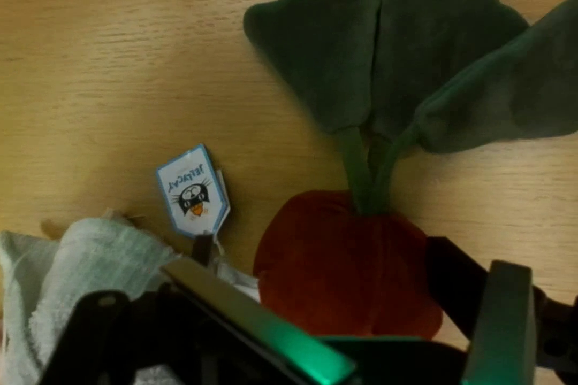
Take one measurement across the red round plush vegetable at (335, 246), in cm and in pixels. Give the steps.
Physical size ≈ 7.5 cm
Endpoints: (254, 264), (419, 229)
Apparent size = sqrt((419 - 254)^2 + (264 - 229)^2) = 169 px
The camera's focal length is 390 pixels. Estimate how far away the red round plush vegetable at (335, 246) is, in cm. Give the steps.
Distance from the camera = focal length * physical size / apparent size = 390 * 7.5 / 169 = 17.3 cm
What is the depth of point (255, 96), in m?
0.202
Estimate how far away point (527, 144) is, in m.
0.178
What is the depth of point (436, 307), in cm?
16.3
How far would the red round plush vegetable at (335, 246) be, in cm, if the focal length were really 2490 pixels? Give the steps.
Distance from the camera = focal length * physical size / apparent size = 2490 * 7.5 / 169 = 110.5 cm
